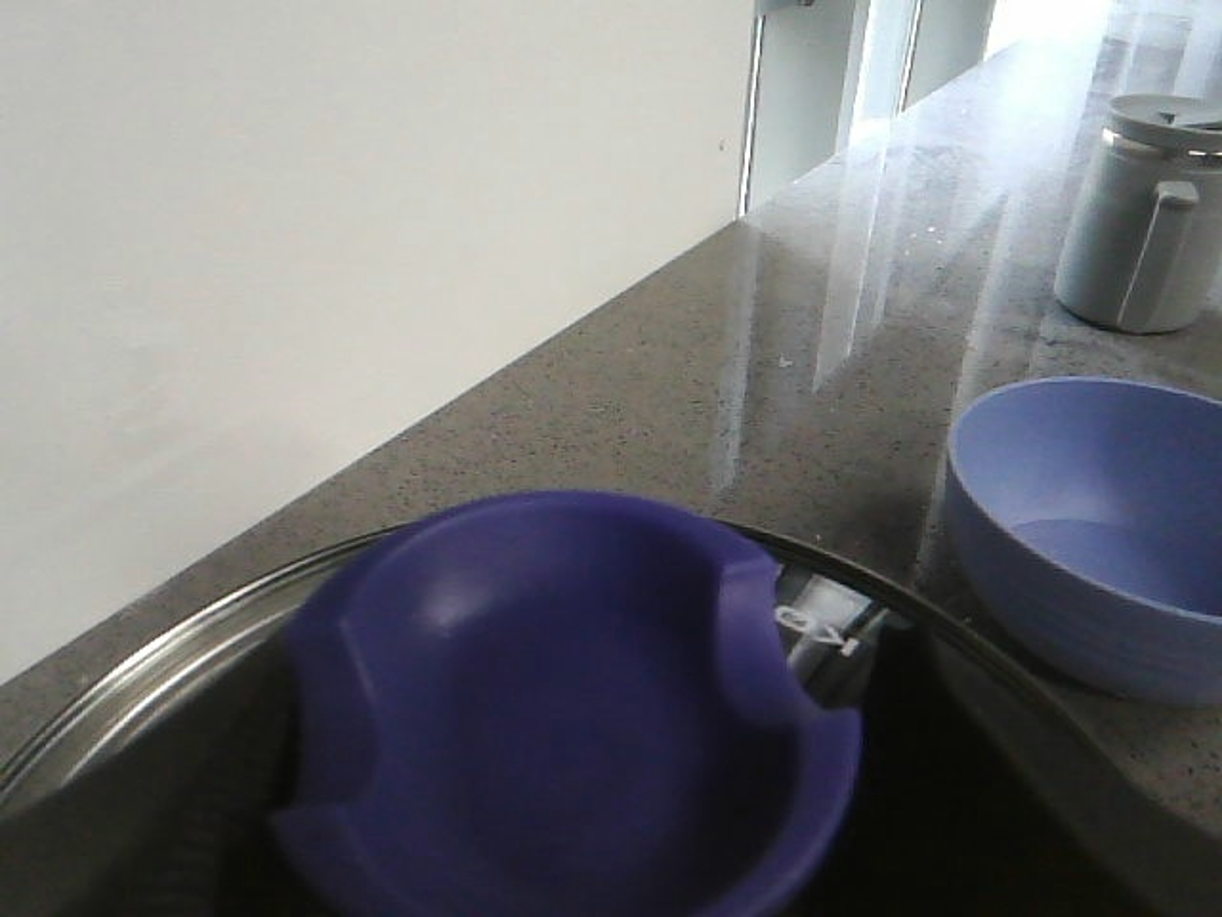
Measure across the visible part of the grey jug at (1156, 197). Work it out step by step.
Actual span ≈ 14.4 cm
Endpoints: (1122, 331), (1183, 96)
Apparent span = √((1183 − 1122)² + (331 − 96)²) = 243 px
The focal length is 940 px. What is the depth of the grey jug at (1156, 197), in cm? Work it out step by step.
Depth = focal length × actual span ÷ apparent span = 940 × 14.4 ÷ 243 = 55.7 cm
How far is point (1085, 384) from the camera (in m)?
0.394
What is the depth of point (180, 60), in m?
0.318
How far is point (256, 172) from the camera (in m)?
0.357
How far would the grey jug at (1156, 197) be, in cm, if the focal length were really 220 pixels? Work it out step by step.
Depth = focal length × actual span ÷ apparent span = 220 × 14.4 ÷ 243 = 13.0 cm
